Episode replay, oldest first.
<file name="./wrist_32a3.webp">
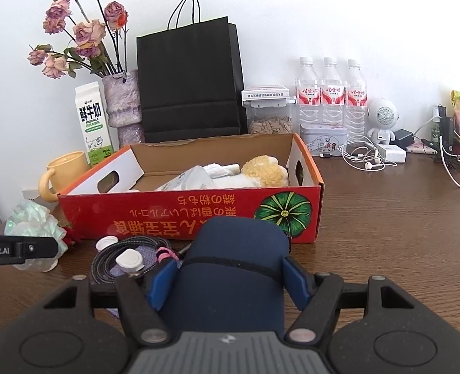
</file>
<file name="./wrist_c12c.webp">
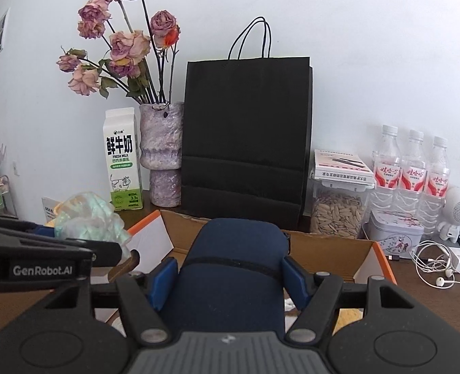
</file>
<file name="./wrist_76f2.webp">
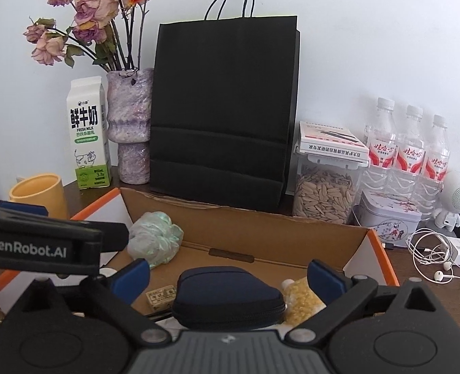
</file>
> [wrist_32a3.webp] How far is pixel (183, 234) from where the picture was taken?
279 millimetres
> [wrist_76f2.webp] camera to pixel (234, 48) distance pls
358 millimetres
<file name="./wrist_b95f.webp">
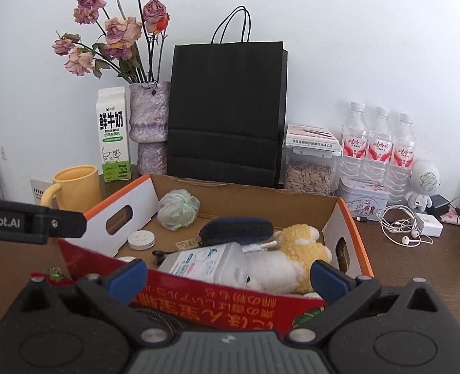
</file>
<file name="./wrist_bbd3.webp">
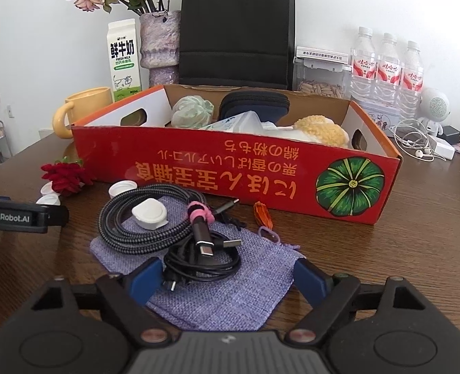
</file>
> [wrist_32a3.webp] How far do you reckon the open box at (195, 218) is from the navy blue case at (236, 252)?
144 millimetres
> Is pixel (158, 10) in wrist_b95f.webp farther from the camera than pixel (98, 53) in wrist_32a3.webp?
no
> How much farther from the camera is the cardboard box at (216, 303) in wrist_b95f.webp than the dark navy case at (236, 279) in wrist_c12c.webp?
86 millimetres
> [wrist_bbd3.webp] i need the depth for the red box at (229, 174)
217 millimetres
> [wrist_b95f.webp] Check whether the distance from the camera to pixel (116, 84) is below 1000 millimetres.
yes
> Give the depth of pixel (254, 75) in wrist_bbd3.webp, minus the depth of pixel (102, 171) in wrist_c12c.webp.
-291 millimetres
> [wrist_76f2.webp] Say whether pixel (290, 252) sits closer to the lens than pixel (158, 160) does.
yes
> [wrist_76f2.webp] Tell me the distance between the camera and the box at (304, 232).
278 millimetres
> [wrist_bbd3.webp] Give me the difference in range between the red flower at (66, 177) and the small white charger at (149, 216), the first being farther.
29 millimetres
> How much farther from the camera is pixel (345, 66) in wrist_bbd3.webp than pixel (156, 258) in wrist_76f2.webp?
134 millimetres
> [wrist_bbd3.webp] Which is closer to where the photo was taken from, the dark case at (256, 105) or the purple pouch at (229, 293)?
the purple pouch
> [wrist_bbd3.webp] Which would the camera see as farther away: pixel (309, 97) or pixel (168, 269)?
pixel (309, 97)
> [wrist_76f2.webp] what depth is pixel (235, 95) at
380 millimetres
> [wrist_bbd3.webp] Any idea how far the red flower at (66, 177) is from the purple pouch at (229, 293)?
200 millimetres
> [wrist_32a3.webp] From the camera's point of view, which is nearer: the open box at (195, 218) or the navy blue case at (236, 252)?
the navy blue case
